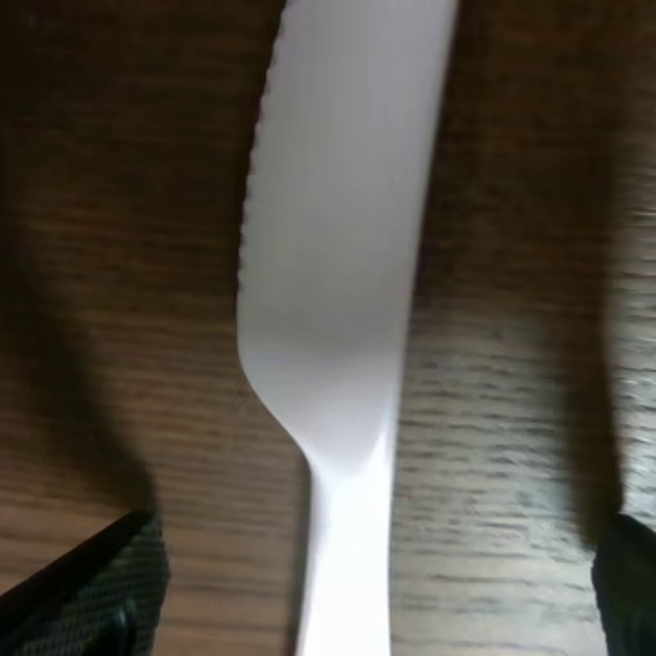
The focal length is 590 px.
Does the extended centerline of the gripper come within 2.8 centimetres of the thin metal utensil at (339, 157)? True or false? False.
